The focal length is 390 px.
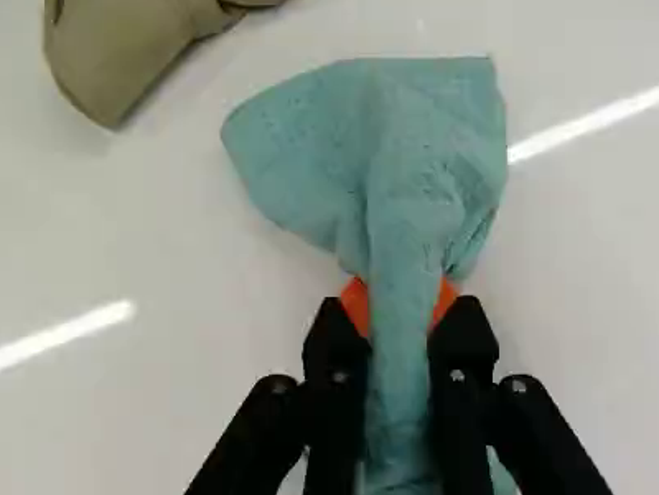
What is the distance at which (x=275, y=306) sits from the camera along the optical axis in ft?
0.710

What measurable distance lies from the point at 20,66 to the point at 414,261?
32.3 cm

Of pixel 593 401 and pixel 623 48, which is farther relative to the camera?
pixel 623 48

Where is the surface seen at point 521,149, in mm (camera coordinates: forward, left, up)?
(218, -116, 59)

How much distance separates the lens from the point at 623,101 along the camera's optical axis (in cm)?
21.6

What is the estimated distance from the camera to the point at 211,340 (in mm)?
217

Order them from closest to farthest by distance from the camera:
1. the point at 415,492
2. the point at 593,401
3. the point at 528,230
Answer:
the point at 415,492 → the point at 593,401 → the point at 528,230

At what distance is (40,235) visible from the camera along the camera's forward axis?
25.3cm

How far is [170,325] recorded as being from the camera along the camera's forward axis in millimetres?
223

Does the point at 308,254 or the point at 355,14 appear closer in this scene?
the point at 308,254

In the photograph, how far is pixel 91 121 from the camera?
0.899 ft

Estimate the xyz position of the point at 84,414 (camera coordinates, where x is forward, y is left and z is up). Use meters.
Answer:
(0.216, 0.116, -0.080)

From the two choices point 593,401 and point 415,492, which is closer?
point 415,492

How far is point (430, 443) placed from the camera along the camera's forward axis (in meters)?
0.114

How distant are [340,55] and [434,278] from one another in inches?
7.65

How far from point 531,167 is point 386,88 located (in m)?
0.111

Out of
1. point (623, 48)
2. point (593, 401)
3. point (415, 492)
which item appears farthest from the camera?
point (623, 48)

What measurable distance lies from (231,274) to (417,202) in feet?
0.414

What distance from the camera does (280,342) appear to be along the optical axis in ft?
0.690

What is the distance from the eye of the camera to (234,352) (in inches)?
8.38

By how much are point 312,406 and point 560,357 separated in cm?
13.4

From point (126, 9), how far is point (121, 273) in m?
0.162

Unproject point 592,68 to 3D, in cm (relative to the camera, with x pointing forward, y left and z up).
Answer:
(22.6, -17.3, 11.8)
